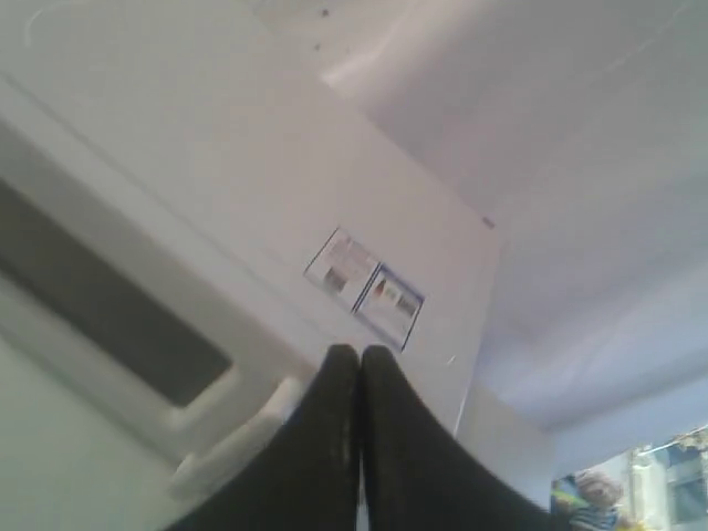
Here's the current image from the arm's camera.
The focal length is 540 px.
In this picture, how far from the camera is the point at <355, 402> (metres)? Digits only.
0.095
Depth estimate for the point at <83, 168>, please. In metres, please. Digits only.
0.342
what depth is the point at <269, 509> at
In metres, please. Digits only.
0.063
